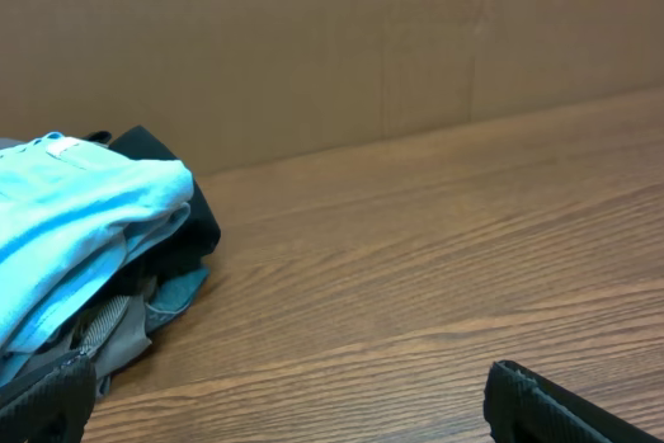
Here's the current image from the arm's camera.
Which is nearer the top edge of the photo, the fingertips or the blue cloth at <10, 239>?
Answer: The blue cloth at <10, 239>.
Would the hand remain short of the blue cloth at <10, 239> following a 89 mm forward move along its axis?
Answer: Yes
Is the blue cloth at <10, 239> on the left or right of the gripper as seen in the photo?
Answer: Left.
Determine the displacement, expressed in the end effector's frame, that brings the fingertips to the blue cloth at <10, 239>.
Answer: Left: 172 mm / down: 43 mm / forward: 150 mm.
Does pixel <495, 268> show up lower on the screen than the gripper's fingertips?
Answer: No.
